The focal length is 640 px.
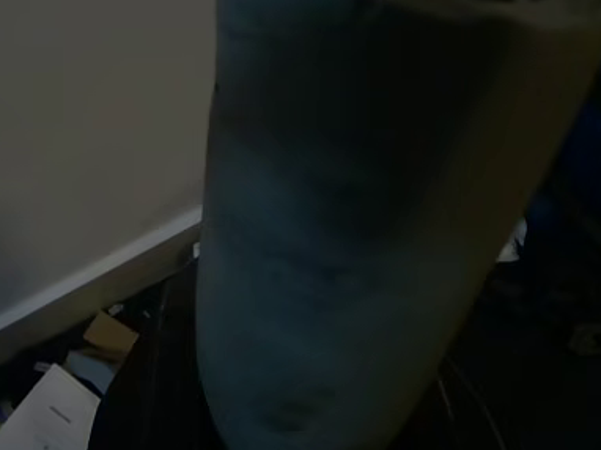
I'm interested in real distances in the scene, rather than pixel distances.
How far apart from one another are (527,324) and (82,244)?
0.424 m

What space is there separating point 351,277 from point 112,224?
55.1 centimetres

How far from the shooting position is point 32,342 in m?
0.644

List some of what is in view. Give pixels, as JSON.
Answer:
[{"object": "grey broom handle", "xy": [361, 222]}]

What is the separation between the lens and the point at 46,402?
2.007 ft

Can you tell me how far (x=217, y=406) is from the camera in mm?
65

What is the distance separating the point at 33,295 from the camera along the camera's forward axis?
605 millimetres

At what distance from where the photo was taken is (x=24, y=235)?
0.525 m

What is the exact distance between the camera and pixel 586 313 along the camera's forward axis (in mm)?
619

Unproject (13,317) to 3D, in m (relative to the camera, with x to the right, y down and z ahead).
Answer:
(-0.279, 0.090, 0.605)

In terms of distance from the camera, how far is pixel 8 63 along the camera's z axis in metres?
0.377

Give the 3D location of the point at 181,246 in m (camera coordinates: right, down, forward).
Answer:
(-0.120, 0.021, 0.646)

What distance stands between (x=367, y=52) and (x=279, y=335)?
0.081 feet

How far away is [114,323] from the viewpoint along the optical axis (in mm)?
646
